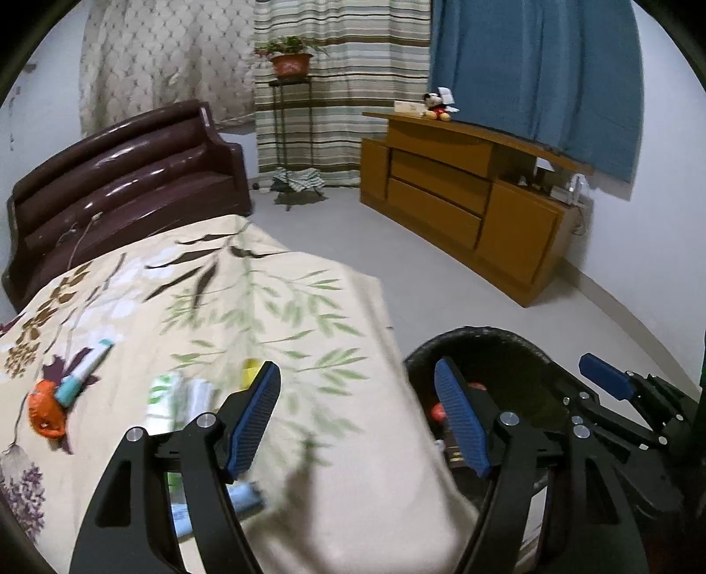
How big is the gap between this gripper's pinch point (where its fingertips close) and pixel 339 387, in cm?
4.8

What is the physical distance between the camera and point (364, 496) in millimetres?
118

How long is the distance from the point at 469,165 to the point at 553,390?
1.151m

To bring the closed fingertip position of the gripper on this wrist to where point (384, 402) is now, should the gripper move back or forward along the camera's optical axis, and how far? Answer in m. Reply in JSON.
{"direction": "forward", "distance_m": 0.033}

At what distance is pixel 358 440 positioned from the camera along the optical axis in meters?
0.144

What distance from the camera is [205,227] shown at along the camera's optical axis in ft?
1.278

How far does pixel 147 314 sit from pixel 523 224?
1.194 meters

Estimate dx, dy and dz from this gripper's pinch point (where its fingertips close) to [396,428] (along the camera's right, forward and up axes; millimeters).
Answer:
(24, 20, -45)

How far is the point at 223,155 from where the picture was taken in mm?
1498

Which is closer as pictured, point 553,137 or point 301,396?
point 301,396

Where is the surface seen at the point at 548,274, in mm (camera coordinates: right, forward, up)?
(952, 1101, 112)

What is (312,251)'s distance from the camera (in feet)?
4.670

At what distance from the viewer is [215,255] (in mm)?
321

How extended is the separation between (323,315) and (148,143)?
2.185 metres

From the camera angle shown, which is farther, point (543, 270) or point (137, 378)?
point (543, 270)

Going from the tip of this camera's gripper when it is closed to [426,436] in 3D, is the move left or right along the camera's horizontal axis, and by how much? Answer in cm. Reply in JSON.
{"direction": "right", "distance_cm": 4.5}

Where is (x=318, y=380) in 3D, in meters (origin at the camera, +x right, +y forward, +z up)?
(-0.026, 0.174, -0.056)

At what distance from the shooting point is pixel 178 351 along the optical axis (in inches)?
7.43

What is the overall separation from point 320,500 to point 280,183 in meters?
2.016

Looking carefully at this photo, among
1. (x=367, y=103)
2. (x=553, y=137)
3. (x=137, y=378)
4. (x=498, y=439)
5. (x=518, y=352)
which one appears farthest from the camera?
(x=367, y=103)

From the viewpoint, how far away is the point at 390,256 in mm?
1387

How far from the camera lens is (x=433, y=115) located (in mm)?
1154

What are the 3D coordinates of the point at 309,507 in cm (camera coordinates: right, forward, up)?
(-2.6, 11.2, -11.3)

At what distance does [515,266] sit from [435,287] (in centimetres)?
38.9

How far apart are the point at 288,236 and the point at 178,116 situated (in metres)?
1.425

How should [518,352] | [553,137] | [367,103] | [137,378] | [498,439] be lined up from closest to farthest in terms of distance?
1. [498,439]
2. [137,378]
3. [518,352]
4. [553,137]
5. [367,103]

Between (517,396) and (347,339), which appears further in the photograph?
(517,396)
